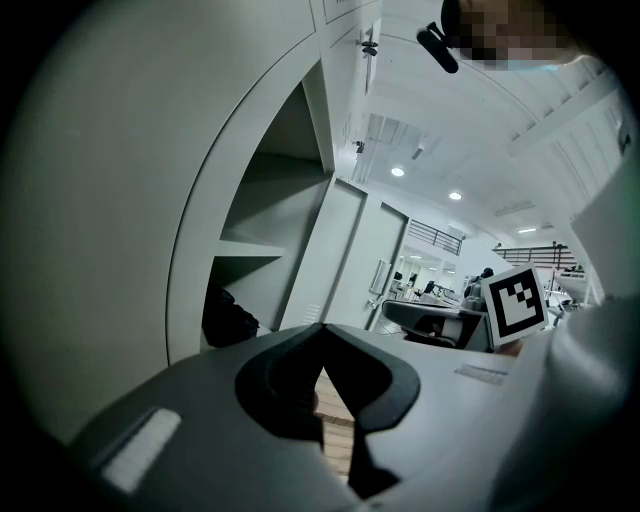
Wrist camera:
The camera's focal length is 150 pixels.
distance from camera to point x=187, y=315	2.8 inches.
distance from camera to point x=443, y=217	173.3 inches.
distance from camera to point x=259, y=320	13.9 inches.
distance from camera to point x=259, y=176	14.3 inches.
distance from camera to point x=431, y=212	177.2 inches.
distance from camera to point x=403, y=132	125.0 inches.
